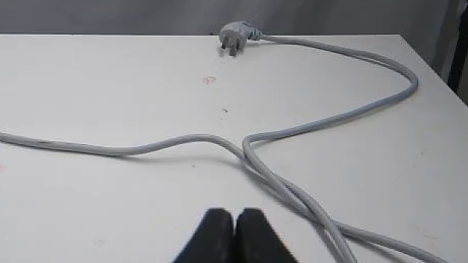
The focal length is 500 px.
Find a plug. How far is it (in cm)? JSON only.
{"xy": [234, 35], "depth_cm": 62.3}
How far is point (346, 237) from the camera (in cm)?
36.9
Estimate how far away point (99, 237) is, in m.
0.361
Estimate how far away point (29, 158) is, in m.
0.436
